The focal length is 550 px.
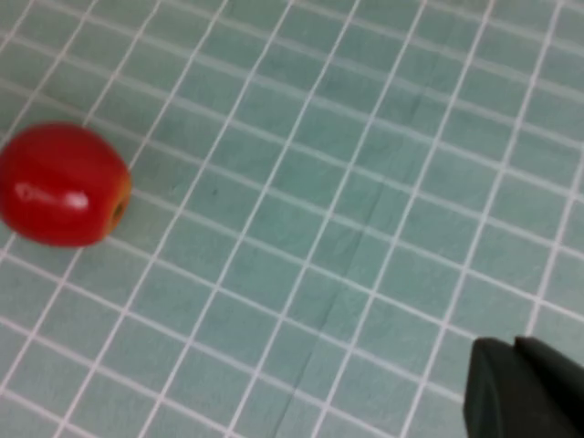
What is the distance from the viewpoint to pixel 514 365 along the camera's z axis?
98 millimetres
